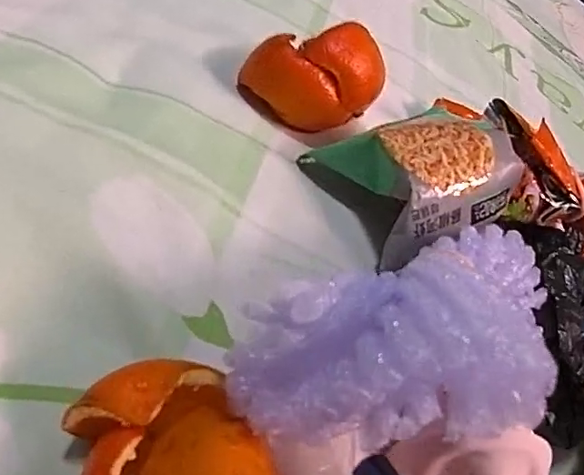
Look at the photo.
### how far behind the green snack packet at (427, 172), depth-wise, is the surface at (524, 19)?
About 379 mm.

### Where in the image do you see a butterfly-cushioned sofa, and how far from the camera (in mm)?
No butterfly-cushioned sofa in view, so I can't say.

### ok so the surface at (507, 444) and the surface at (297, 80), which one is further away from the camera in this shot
The surface at (297, 80).

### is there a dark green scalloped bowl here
No.

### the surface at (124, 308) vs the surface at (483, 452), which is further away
The surface at (124, 308).

